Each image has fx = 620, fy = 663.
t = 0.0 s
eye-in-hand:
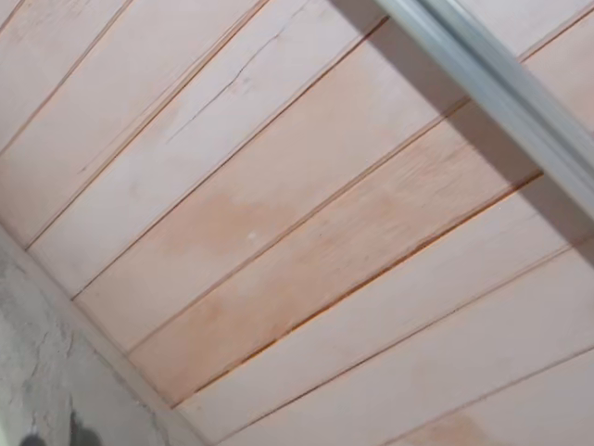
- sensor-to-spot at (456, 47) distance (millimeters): 441
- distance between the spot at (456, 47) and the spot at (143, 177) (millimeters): 253
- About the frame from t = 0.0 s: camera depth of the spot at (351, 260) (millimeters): 556
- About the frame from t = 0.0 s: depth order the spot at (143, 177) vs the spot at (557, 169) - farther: spot at (143, 177)
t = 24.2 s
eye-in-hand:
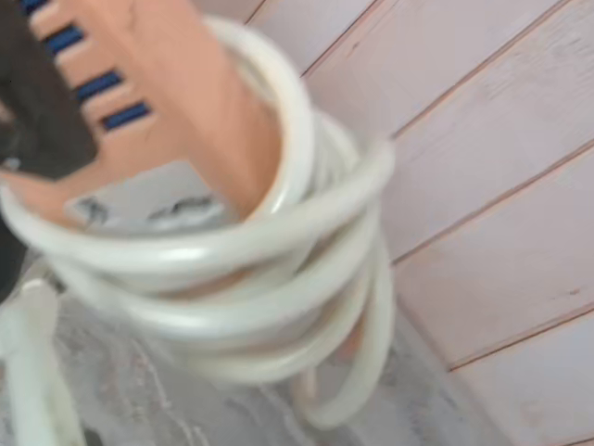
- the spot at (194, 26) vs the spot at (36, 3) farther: spot at (194, 26)
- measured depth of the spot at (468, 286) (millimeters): 529
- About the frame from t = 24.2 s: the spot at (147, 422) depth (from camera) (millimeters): 363
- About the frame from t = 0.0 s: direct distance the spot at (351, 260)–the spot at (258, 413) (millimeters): 169
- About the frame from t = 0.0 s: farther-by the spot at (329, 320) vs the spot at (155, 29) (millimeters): 101
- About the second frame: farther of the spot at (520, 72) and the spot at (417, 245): spot at (417, 245)
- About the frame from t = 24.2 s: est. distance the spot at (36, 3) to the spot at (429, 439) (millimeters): 433
